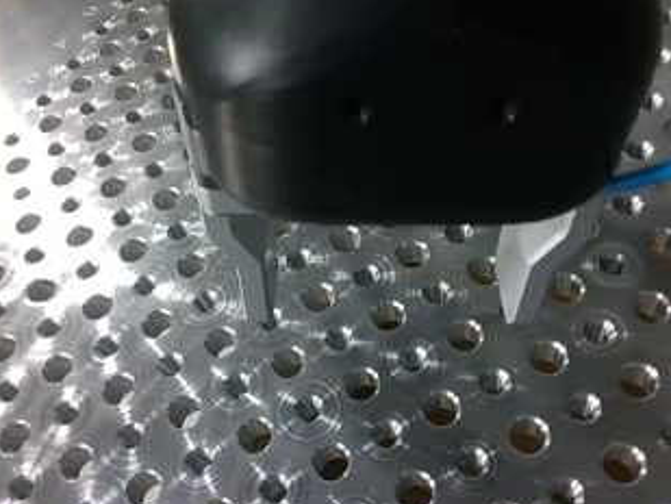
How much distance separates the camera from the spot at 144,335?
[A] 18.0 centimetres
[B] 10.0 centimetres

A

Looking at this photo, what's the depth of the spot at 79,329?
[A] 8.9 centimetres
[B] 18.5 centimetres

B

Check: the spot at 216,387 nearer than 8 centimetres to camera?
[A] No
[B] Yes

A

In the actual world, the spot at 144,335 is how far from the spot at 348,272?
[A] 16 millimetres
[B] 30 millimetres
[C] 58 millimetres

C

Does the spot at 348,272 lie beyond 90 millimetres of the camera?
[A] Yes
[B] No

A

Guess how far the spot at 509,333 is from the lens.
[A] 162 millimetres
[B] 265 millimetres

A

